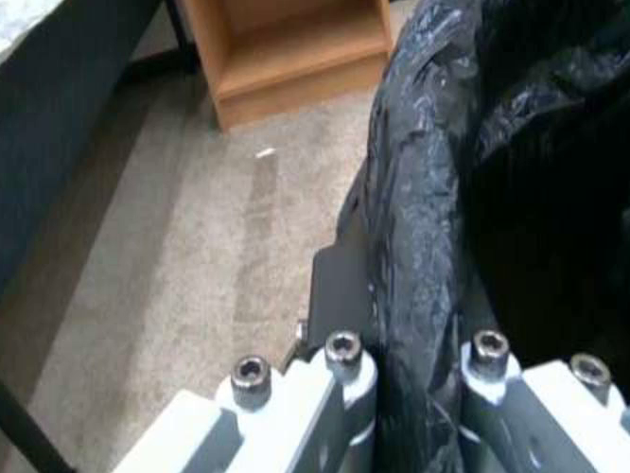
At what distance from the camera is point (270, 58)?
3.545ft

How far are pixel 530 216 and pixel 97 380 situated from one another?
641 mm

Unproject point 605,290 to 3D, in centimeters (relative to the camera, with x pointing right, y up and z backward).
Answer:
(12.7, -1.8, -19.3)

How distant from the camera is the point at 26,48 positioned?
58.5cm

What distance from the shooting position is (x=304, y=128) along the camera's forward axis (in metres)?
0.976

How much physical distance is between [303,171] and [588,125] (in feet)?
2.396

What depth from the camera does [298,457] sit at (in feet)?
0.234

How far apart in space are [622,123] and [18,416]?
22.88 inches

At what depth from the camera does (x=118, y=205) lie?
3.134ft

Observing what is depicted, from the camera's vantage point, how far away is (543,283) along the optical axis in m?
0.190

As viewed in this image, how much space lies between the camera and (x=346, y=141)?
35.60 inches

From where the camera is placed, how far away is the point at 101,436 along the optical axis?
59.8cm

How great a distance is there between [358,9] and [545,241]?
1.034 meters

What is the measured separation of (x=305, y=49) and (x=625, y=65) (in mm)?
961

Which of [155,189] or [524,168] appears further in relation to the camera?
[155,189]

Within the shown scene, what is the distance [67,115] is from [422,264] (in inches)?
26.90

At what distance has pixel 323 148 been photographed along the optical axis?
909 millimetres

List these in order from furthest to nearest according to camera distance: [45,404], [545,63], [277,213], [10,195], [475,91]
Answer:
[277,213], [45,404], [10,195], [545,63], [475,91]

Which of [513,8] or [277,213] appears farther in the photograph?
[277,213]

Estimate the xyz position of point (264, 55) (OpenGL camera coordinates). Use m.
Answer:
(-0.117, 0.321, -1.098)

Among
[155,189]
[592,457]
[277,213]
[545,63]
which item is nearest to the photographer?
[592,457]

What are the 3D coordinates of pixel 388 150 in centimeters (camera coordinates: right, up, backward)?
(1.8, 1.6, -11.4)

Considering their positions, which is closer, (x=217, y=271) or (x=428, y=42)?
(x=428, y=42)
